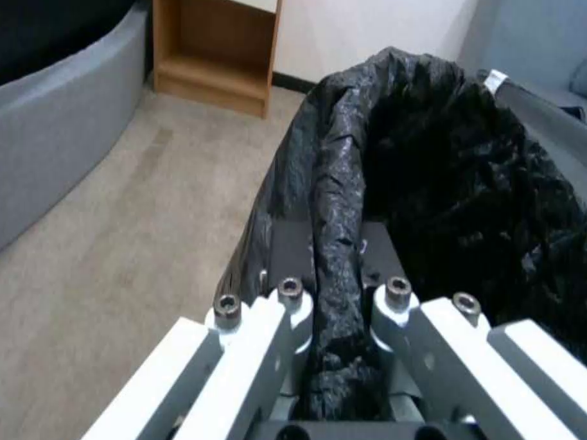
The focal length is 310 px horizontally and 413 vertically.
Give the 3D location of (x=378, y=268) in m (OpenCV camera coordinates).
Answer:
(0.027, 0.012, 0.100)

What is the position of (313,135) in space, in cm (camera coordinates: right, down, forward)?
(0.9, -2.8, 13.9)

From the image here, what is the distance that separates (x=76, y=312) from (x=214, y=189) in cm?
37.7

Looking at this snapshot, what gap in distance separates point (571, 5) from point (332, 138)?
1.605 meters

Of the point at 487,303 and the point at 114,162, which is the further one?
the point at 114,162

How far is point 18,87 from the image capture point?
53.0 centimetres

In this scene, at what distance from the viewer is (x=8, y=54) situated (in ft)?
1.695

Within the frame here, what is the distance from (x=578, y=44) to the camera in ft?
3.997

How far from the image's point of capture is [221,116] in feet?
3.546

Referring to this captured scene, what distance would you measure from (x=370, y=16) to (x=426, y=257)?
1.291 meters

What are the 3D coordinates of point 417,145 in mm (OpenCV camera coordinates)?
(74, -33, 184)

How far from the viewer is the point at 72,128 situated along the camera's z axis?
2.100 feet

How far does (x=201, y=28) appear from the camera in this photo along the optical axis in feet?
4.182

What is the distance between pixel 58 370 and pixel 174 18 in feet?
3.414

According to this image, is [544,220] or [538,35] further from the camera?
[538,35]

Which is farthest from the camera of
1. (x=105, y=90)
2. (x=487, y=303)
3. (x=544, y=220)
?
(x=105, y=90)

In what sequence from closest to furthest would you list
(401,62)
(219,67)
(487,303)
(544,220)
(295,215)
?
(295,215)
(401,62)
(544,220)
(487,303)
(219,67)

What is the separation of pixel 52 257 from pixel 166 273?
0.628ft

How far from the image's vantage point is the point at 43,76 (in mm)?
574

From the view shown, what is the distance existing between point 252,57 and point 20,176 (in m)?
0.961

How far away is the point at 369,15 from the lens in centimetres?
130.6

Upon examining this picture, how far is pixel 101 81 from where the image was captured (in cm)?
71.0
